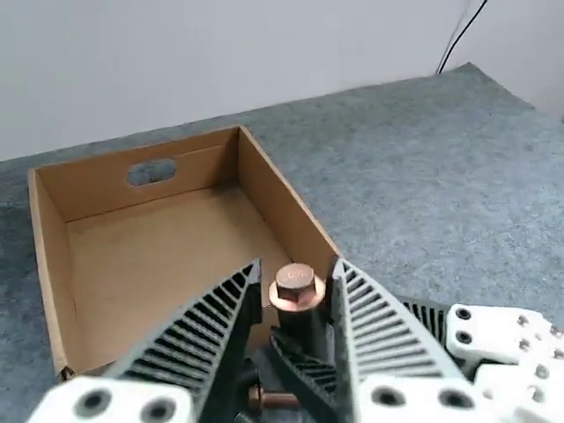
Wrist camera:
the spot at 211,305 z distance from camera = 0.110 m
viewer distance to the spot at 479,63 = 0.703 m
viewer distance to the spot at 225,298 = 0.112 m
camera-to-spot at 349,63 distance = 0.574 m
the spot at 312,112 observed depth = 0.567 m
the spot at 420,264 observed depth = 0.372 m
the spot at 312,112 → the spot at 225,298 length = 0.487 m
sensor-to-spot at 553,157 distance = 0.530 m
